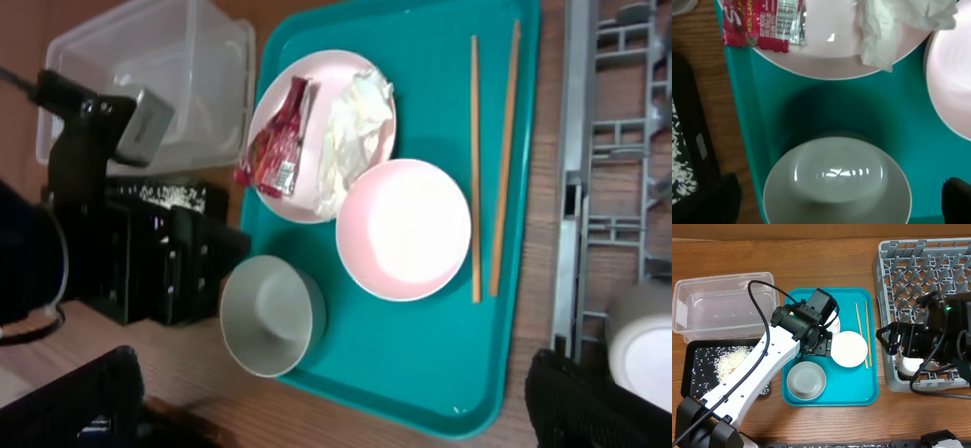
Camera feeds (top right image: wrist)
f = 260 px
[INFO] lateral and vertical gripper move to the large plate seen at (825, 27) (inches; use signs: + is right and down): -0.5, -1.3
[INFO] gripper lateral delta to the black tray seen at (690, 101) (inches; positive means right): -5.1
[INFO] fingertip move to the crumpled tissue seen at (900, 3) (inches; count right and down and forward as positive): 1.6, -2.1, 4.5
[INFO] the teal tray seen at (748, 90) L/R of the gripper: left
[INFO] the grey bowl seen at (835, 186) forward distance from tips along the tool axis (inches): 4.6
[INFO] Gripper-view vertical move to the red wrapper seen at (760, 3): up
